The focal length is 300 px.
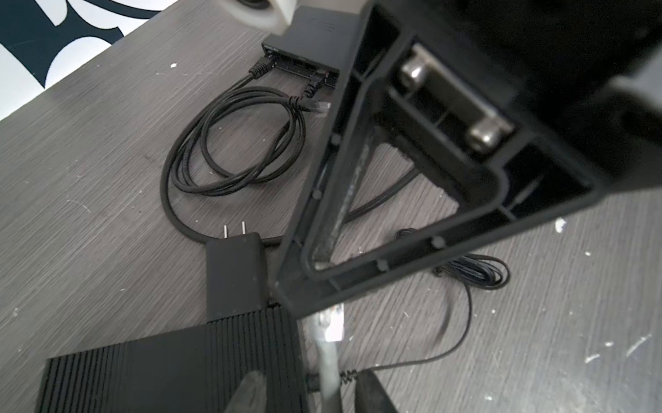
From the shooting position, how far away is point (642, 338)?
0.181 meters

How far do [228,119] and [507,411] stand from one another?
290mm

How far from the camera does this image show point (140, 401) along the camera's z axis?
142 mm

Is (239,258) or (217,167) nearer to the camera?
(239,258)

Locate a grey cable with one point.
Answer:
(330, 380)

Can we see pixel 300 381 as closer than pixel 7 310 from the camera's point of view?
Yes

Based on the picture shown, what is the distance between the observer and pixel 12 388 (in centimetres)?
16.8

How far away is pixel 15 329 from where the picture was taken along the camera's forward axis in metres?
0.187

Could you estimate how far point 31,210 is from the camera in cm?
23.8

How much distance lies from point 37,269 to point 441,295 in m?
0.292

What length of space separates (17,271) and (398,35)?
30.1 cm

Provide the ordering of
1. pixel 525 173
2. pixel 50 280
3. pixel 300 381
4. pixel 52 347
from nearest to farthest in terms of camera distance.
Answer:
pixel 525 173
pixel 300 381
pixel 52 347
pixel 50 280

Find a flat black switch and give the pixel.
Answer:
(304, 48)

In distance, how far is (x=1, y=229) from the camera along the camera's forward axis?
0.229 m

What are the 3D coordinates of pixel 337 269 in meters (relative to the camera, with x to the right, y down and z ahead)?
(0.002, 0.016, 0.083)

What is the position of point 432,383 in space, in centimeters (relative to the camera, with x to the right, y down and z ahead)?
(5.5, 9.2, 16.9)

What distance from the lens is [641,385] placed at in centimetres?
16.9

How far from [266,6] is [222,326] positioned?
0.145 m

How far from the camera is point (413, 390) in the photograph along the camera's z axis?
0.550 feet
